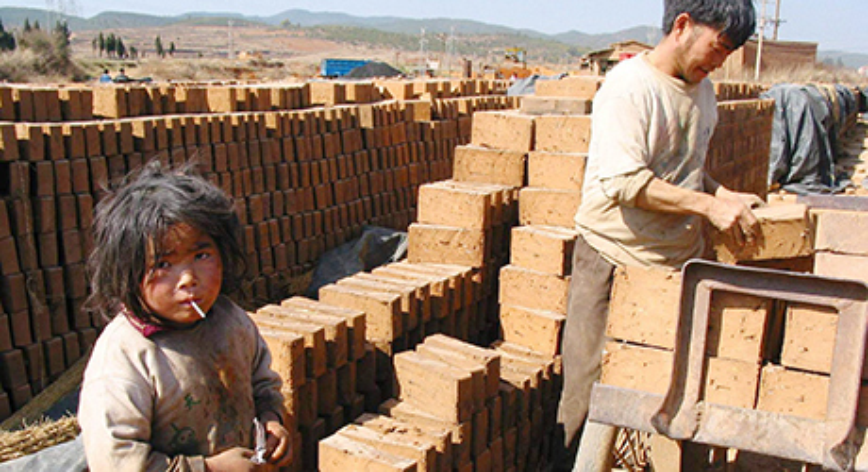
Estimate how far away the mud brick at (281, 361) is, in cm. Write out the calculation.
Edges: (265, 327), (287, 389)
True size ~ 32.4 cm
Apparent size = sqrt((287 - 265)**2 + (389 - 327)**2) = 66 px
Focal length ~ 760 px
Distance = focal length * true size / apparent size = 760 * 32.4 / 66 = 373.1 cm
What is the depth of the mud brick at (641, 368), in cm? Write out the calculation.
Edges: (602, 361), (671, 374)
True size ~ 25.9 cm
Apparent size = sqrt((671 - 602)**2 + (374 - 361)**2) = 70 px
Distance = focal length * true size / apparent size = 760 * 25.9 / 70 = 281.2 cm
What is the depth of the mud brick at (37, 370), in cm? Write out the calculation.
Edges: (32, 343), (40, 389)
True size ~ 34.1 cm
Apparent size = sqrt((40 - 32)**2 + (389 - 343)**2) = 47 px
Distance = focal length * true size / apparent size = 760 * 34.1 / 47 = 551.4 cm
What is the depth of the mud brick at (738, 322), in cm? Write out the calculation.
Edges: (738, 294), (738, 360)
True size ~ 22.5 cm
Apparent size = 360 - 294 = 66 px
Distance = focal length * true size / apparent size = 760 * 22.5 / 66 = 259.1 cm
